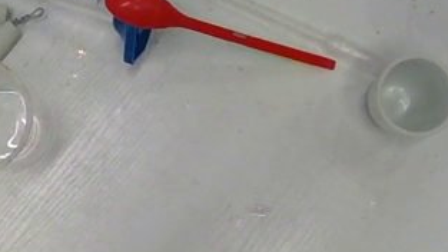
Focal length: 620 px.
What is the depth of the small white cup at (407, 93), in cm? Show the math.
True size ~ 4.6 cm
Endpoints: (384, 70), (441, 128)
Size in pixels = sqrt((441 - 384)**2 + (128 - 70)**2) = 81 px
Depth = focal length * true size / size in pixels = 620 * 4.6 / 81 = 35.2 cm
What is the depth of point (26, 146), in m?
0.367
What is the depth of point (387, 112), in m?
0.371
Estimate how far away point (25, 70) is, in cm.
36.5
